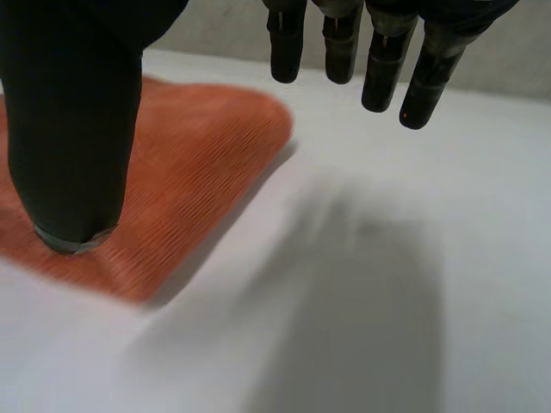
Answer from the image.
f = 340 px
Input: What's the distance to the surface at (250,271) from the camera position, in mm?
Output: 178 millimetres.
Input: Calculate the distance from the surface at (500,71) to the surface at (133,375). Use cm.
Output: 68 centimetres.
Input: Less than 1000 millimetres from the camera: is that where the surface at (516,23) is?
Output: Yes.
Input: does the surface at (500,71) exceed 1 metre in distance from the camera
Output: No.
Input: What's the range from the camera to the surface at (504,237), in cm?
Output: 21 centimetres.
